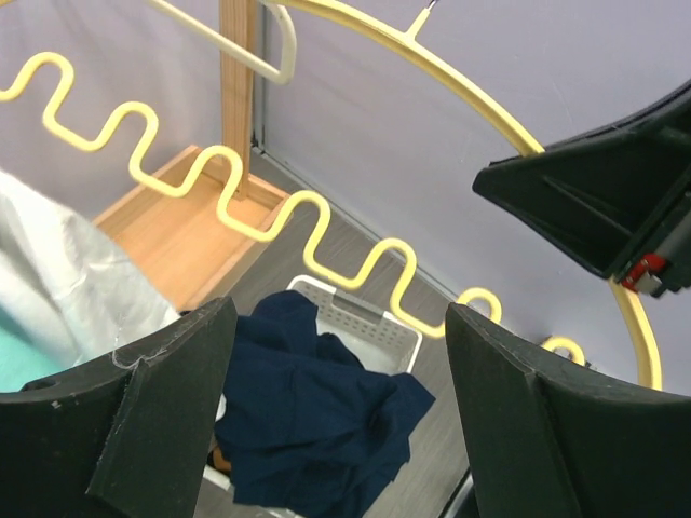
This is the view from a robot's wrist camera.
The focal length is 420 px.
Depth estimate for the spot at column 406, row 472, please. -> Around 579 millimeters.
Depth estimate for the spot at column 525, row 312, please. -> Around 751 millimeters.
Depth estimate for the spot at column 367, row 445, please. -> Around 484 millimeters.
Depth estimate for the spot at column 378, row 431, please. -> Around 487 millimeters.
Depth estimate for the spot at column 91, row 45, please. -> Around 569 millimeters.
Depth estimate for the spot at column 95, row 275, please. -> Around 237 millimeters.
